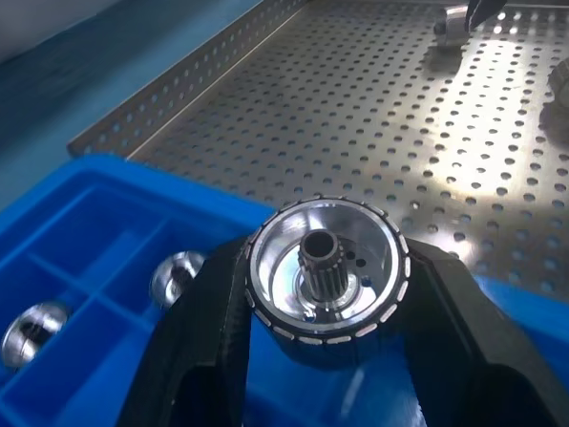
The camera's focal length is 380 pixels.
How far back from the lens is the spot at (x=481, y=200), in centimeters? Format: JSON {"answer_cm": 22.8}
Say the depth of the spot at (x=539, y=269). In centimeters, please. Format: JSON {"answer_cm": 19.0}
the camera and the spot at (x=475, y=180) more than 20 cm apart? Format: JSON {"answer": true}
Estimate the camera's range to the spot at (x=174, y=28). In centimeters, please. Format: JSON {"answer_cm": 51.4}
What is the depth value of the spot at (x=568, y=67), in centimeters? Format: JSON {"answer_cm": 26.7}
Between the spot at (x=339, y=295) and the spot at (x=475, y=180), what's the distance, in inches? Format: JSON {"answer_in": 7.8}
